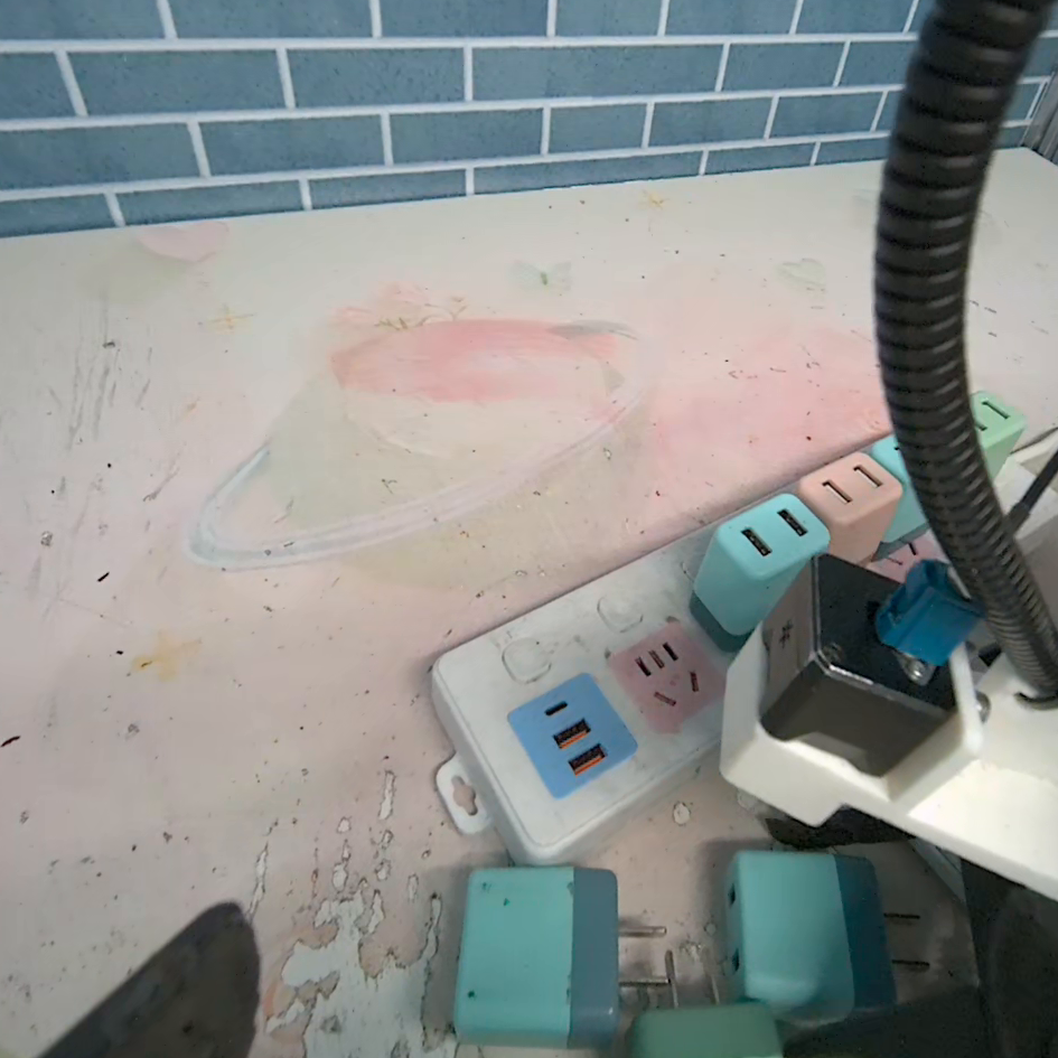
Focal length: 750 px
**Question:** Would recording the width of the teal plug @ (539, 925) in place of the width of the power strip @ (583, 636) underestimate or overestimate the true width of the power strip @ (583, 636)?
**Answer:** Underestimate

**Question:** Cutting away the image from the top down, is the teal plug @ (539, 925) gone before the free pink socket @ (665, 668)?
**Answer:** No

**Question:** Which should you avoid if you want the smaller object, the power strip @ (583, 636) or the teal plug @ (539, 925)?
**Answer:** The power strip

